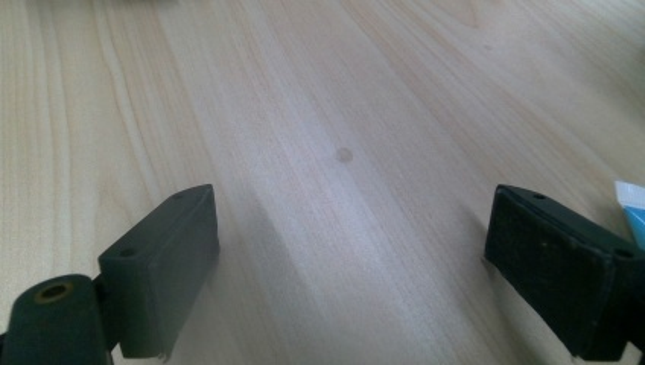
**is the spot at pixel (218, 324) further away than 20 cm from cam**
no

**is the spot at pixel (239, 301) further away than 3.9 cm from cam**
yes

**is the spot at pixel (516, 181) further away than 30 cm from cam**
no

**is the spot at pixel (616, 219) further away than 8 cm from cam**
yes

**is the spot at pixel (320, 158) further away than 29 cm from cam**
no

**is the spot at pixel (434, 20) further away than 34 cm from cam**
no

